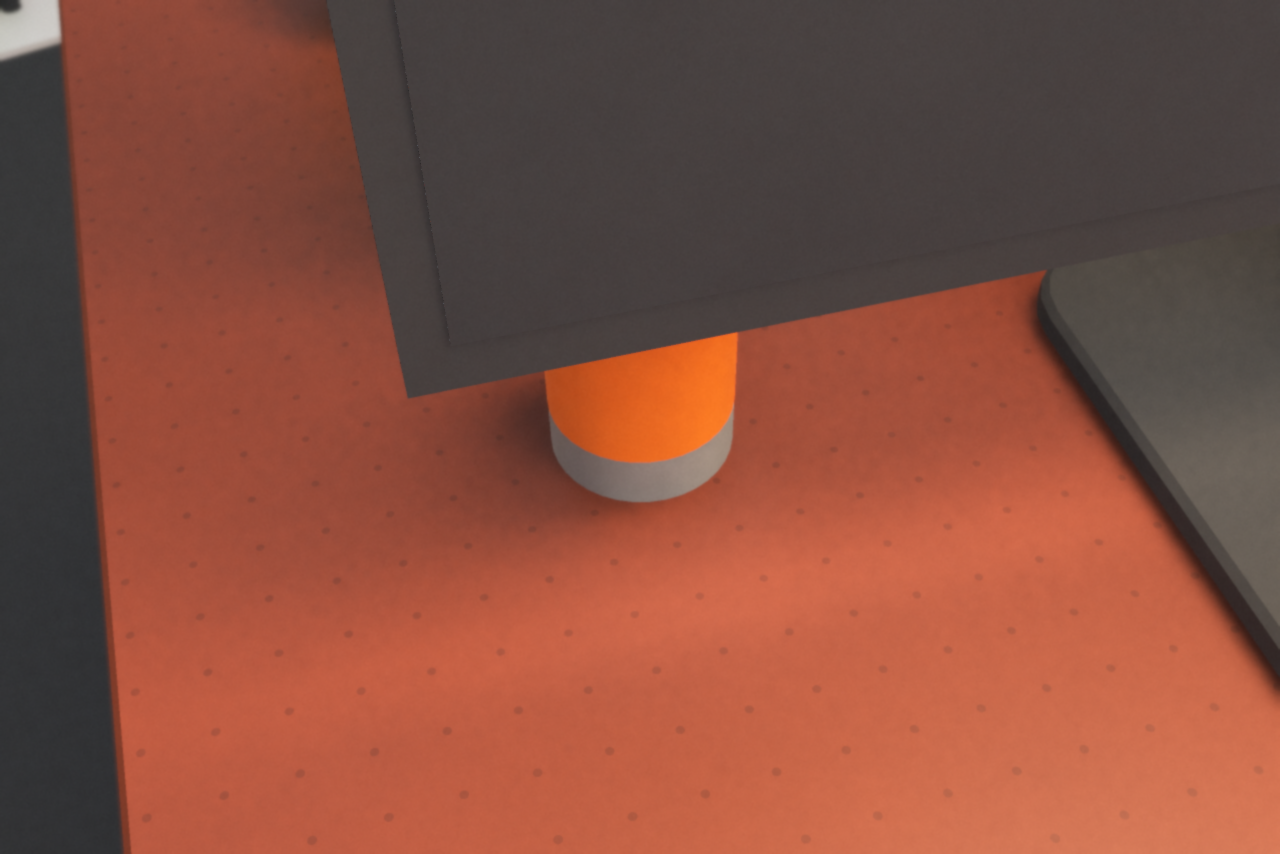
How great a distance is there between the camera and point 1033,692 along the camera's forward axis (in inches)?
12.10

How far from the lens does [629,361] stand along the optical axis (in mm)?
310

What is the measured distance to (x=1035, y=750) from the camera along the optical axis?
29.8 cm

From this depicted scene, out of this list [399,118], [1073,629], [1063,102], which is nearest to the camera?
[399,118]

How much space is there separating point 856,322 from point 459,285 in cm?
18.3

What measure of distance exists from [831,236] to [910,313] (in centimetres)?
15.2

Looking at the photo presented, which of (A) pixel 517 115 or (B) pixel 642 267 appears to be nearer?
(A) pixel 517 115

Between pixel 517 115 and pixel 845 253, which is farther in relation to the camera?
pixel 845 253

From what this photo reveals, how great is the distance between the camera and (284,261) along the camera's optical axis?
0.412 m

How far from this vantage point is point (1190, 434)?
0.345 meters

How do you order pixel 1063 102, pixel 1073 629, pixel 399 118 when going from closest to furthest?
1. pixel 399 118
2. pixel 1063 102
3. pixel 1073 629

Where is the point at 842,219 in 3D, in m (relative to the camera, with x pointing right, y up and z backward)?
(0.035, 0.036, -0.243)

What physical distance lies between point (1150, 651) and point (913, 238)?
12.5cm

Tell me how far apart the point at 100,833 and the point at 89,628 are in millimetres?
183

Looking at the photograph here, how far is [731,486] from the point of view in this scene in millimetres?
349

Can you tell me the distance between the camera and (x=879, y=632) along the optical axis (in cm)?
31.9

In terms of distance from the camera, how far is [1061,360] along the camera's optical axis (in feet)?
1.239

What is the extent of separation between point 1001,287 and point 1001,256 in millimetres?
142

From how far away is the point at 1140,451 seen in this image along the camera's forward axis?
345mm

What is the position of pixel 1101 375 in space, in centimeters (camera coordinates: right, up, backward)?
(12.0, 1.3, -36.0)

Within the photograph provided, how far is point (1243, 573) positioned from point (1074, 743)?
0.192 ft

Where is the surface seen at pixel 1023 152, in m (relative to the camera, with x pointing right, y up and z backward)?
(0.067, 0.048, -0.243)
